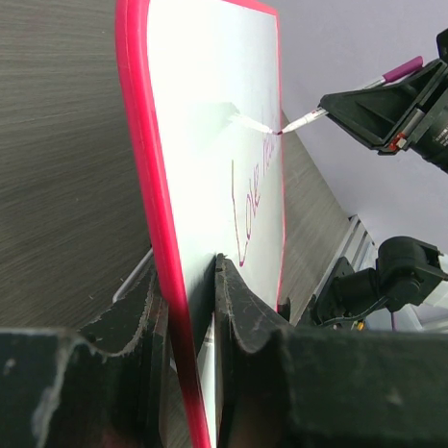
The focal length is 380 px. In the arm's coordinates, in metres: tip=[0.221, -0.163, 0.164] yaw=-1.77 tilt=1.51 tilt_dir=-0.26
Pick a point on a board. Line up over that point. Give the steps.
Board: at (198, 48)
Spot straight below the gripper: (189, 265)
Error right in the image ~ -0.042 m, after correcting for the viewing angle (in raw pixels, the point is right of the landing spot)
Error up in the image ~ 0.042 m
Image right, in the arm's axes = (cos(yaw), sin(yaw)) = (cos(-1.77), sin(-1.77)) = (-0.198, -0.980)
Image up, in the arm's axes = (-sin(yaw), cos(yaw)) = (0.980, -0.198)
Move = error right * image right + error up * image up = -0.042 * (-0.198, -0.980) + 0.042 * (0.980, -0.198) = (0.049, 0.033) m
Target = tip + move = (0.221, -0.163) + (0.049, 0.033) = (0.270, -0.130) m
Length of the move = sqrt(0.049**2 + 0.033**2) = 0.059 m
Already lined up (within 0.02 m)? 0.059 >= 0.02, so no
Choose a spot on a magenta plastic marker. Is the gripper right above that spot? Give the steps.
Magenta plastic marker: at (413, 63)
Spot straight below the gripper: (189, 265)
Error right in the image ~ 0.241 m
Error up in the image ~ 0.290 m
Image right, in the arm's axes = (cos(yaw), sin(yaw)) = (cos(-1.77), sin(-1.77)) = (-0.198, -0.980)
Image up, in the arm's axes = (-sin(yaw), cos(yaw)) = (0.980, -0.198)
Move = error right * image right + error up * image up = 0.241 * (-0.198, -0.980) + 0.290 * (0.980, -0.198) = (0.236, -0.294) m
Target = tip + move = (0.221, -0.163) + (0.236, -0.294) = (0.457, -0.457) m
Length of the move = sqrt(0.236**2 + (-0.294)**2) = 0.377 m
Lined up (within 0.02 m)? 0.377 >= 0.02, so no
